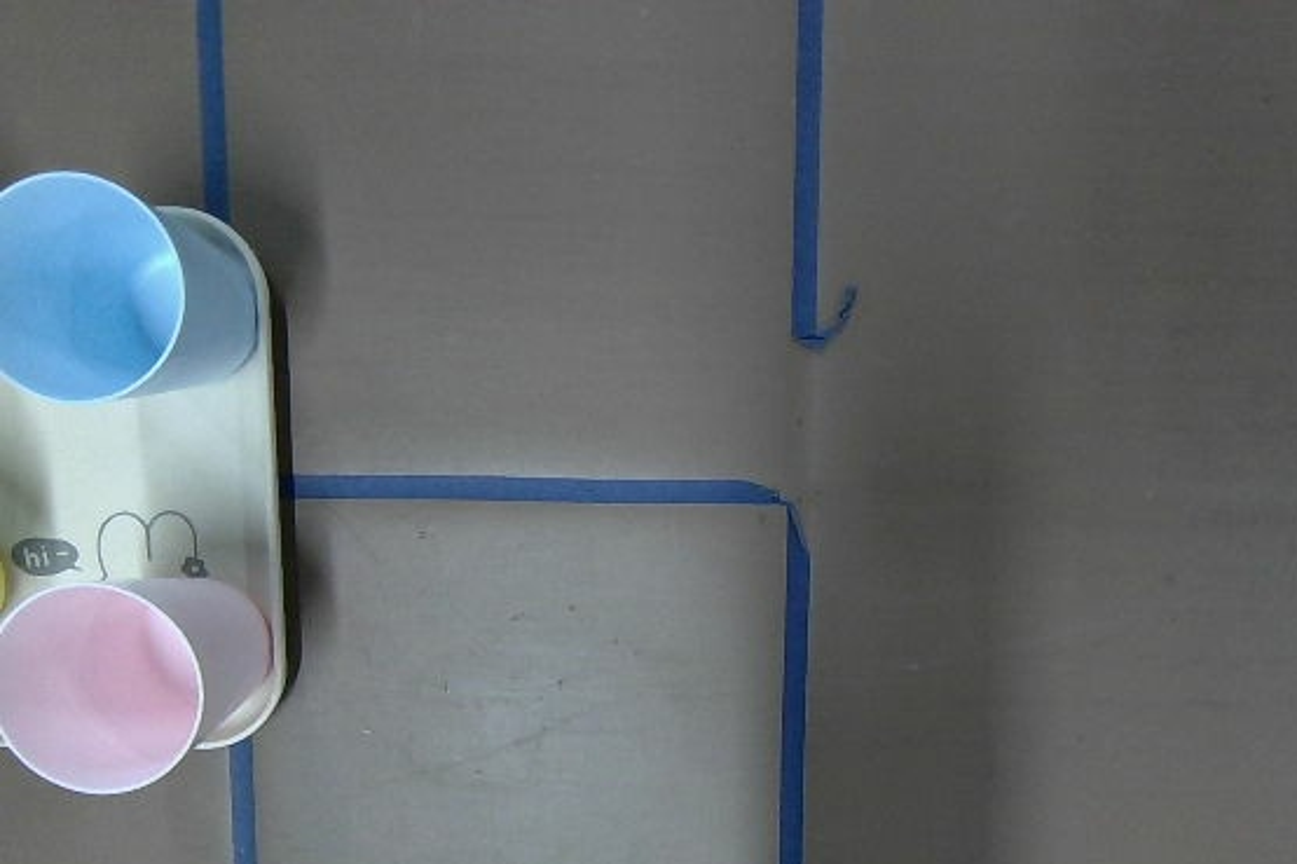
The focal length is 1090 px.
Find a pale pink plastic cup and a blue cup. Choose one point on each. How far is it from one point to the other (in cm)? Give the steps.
Pale pink plastic cup: pixel (118, 673), depth ~ 44.2 cm
Blue cup: pixel (127, 298), depth ~ 44.2 cm
Offset across the image ~ 15.3 cm
Depth offset = 44.2 - 44.2 = 0.0 cm
Total distance = sqrt(offset across the image**2 + depth offset**2) = sqrt(15.3**2 + 0.0**2) = 15.3 cm
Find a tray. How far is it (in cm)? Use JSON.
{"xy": [153, 485], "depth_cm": 45.8}
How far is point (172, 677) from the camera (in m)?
0.46
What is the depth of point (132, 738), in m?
0.42
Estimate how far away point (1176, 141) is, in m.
0.44
